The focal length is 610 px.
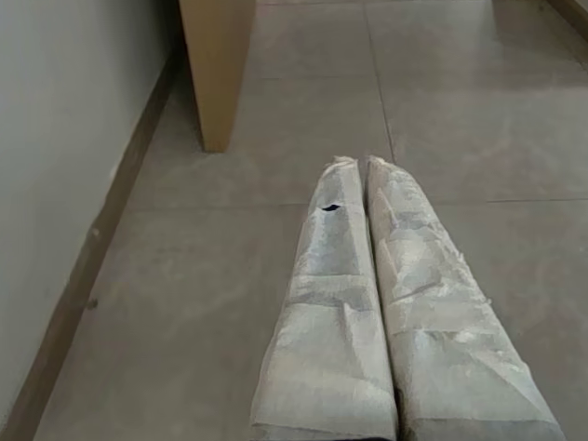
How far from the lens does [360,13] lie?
2.121 metres

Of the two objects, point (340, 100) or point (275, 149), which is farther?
point (340, 100)

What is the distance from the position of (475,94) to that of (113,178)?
0.977 m

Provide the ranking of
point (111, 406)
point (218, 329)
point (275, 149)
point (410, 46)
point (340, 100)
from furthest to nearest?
point (410, 46) → point (340, 100) → point (275, 149) → point (218, 329) → point (111, 406)

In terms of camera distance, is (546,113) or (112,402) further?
(546,113)

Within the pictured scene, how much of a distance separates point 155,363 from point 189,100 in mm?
897

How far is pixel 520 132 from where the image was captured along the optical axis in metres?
1.464

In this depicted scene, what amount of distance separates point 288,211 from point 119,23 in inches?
22.31

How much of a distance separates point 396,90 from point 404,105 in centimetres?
8.7

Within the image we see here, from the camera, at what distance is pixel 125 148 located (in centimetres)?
135.4

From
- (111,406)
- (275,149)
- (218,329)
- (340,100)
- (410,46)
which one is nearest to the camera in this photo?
(111,406)

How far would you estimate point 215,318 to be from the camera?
3.429 ft

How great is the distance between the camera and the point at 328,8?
7.167 feet

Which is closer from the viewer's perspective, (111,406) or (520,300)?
(111,406)

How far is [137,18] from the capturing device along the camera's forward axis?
1.473m

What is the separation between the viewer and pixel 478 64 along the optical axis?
1772 millimetres

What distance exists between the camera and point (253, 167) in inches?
55.33

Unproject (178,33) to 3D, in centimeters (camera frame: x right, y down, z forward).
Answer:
(-36.4, -58.9, 190.6)

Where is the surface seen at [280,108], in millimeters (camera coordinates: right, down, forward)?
(-34, -300, 1614)

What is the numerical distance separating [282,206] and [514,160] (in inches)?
21.64

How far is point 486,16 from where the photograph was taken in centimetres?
205.5

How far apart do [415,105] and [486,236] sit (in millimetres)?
538

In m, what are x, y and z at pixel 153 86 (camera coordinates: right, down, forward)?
(-0.371, -0.358, 1.612)
